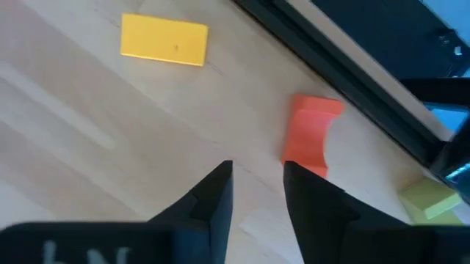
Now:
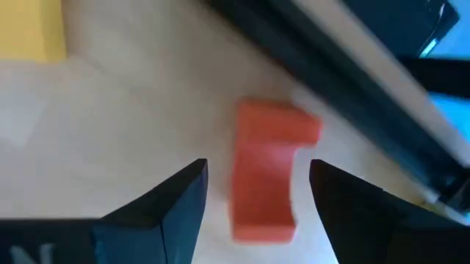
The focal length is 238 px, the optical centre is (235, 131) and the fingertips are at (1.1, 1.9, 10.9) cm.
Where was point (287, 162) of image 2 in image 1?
[322, 126]
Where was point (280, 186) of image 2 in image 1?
[317, 142]
